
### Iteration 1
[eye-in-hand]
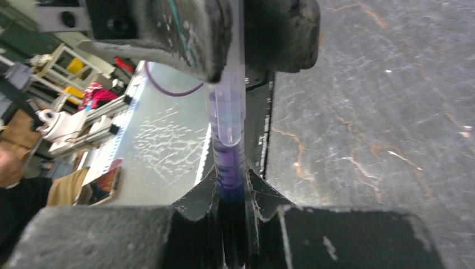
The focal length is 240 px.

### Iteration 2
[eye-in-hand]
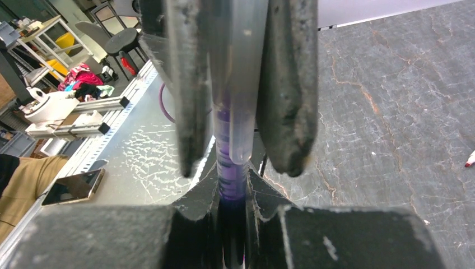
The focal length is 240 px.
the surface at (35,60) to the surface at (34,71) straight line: 178 mm
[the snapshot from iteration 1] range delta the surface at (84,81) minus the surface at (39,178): 3366 mm
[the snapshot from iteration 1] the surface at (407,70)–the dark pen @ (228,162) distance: 300 mm
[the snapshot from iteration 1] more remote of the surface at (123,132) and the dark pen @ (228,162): the surface at (123,132)
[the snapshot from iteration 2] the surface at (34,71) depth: 3185 mm
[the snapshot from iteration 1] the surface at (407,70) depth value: 283 mm
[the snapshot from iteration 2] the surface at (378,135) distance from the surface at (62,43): 5233 mm
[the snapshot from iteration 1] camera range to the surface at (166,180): 450 mm
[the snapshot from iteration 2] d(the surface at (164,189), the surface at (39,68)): 3954 mm
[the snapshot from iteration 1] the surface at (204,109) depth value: 490 mm
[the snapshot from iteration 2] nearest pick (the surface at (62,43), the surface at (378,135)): the surface at (378,135)
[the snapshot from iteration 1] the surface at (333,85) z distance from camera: 335 mm
